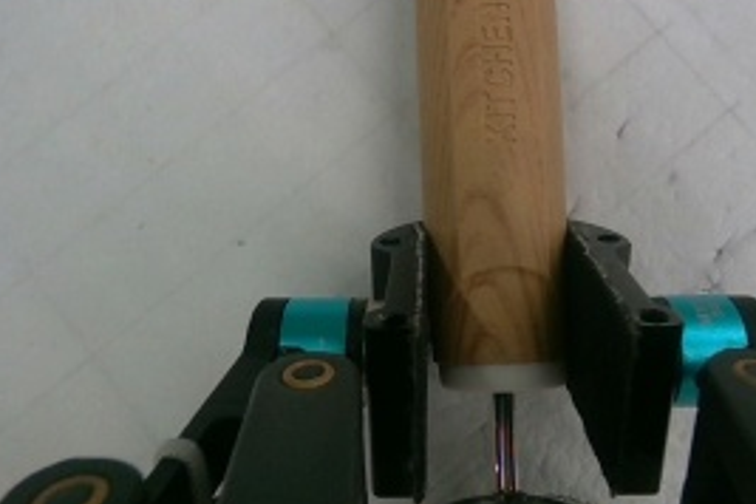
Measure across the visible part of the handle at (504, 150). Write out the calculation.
True size ≈ 2.0 cm
Edge pixels: (422, 153), (560, 148)
Apparent size = √((560 - 422)² + (153 - 148)²) = 138 px
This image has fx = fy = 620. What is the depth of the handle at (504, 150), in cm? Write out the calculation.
Distance from the camera = focal length · true size / apparent size = 620 · 2.0 / 138 = 9.0 cm
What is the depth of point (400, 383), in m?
0.07
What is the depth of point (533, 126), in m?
0.09
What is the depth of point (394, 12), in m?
0.12
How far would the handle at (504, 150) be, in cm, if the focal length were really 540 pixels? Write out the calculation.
Distance from the camera = focal length · true size / apparent size = 540 · 2.0 / 138 = 7.8 cm
